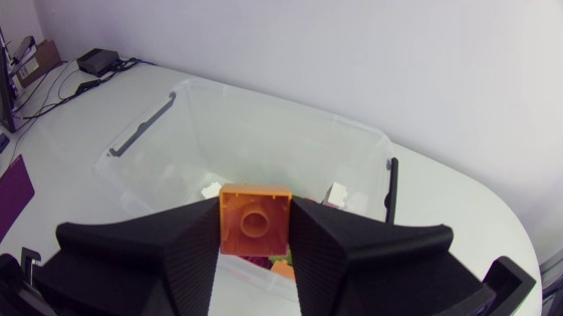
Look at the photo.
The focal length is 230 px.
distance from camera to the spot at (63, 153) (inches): 15.0
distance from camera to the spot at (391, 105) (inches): 17.5
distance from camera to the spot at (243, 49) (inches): 19.6
